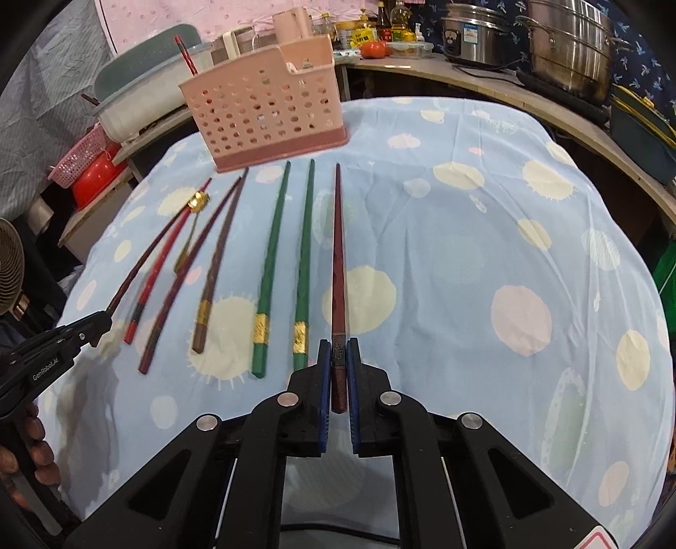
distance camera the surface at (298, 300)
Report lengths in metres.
0.168 metres
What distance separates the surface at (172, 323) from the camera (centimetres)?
17.5 centimetres
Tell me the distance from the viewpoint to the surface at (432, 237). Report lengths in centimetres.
18.1 centimetres
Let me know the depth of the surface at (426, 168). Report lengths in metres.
0.231 metres
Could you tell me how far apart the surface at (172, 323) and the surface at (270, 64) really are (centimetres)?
27.0 centimetres
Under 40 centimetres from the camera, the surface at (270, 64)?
Yes
